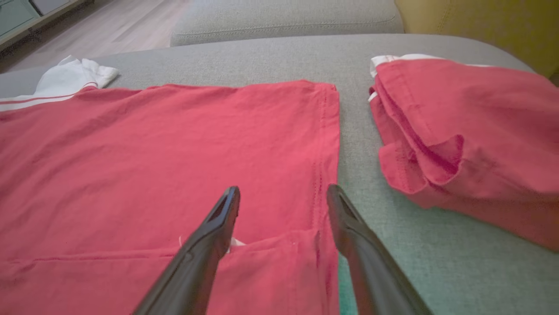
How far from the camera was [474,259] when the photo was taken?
123 millimetres

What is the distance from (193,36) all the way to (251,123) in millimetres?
420

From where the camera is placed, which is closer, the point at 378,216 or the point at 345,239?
the point at 345,239

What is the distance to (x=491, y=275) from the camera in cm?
11.8

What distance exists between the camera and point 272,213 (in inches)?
5.76

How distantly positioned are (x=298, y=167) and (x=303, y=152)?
0.015 m

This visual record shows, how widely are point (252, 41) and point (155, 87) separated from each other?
6.61 inches

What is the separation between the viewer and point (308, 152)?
0.171 m

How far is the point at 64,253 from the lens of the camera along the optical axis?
0.146 metres

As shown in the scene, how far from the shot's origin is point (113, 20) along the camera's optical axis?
169.2cm

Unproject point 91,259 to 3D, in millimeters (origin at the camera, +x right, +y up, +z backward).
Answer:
(-129, -58, -142)

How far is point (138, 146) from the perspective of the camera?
19.0cm

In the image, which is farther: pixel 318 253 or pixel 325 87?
pixel 325 87

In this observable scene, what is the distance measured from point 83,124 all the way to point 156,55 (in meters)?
0.161

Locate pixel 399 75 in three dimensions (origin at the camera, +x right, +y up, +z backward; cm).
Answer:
(9.5, 7.9, -16.8)

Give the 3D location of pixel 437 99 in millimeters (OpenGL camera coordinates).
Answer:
(109, 52, -146)

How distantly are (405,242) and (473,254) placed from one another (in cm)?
4.0

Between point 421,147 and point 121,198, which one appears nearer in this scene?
point 421,147

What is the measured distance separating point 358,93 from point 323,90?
0.038 metres

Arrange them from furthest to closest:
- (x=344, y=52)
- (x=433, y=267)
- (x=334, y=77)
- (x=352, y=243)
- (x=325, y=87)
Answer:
(x=344, y=52), (x=334, y=77), (x=325, y=87), (x=433, y=267), (x=352, y=243)

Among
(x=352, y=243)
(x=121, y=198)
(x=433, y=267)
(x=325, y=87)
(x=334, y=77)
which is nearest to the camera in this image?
(x=352, y=243)

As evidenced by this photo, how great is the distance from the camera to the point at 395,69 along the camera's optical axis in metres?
0.174

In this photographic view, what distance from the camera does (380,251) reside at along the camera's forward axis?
2.71 inches
